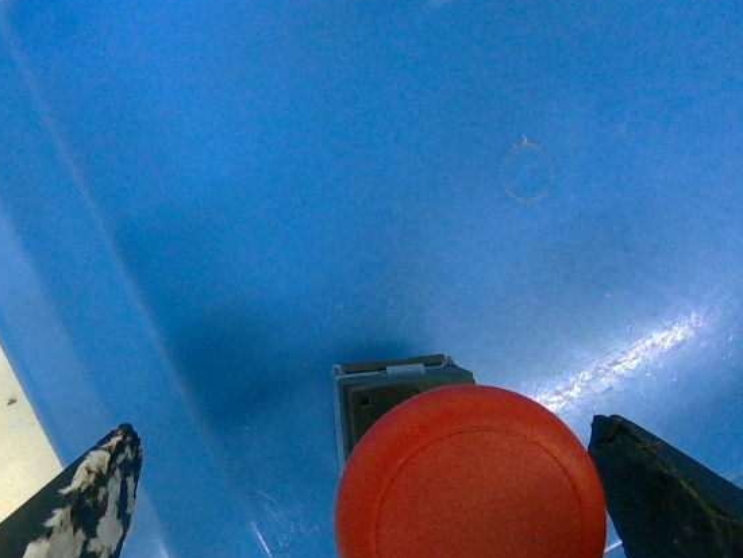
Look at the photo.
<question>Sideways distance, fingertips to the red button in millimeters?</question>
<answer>11 millimetres right</answer>
